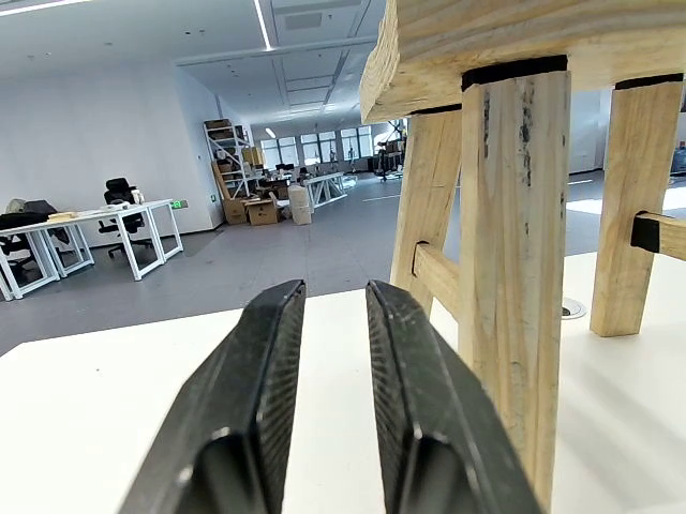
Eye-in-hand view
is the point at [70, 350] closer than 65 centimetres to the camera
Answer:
yes
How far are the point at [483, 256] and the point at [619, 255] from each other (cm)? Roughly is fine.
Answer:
roughly 24 centimetres
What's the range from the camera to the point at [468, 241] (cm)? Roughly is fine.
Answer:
roughly 12 centimetres
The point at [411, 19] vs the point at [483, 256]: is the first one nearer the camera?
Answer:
yes
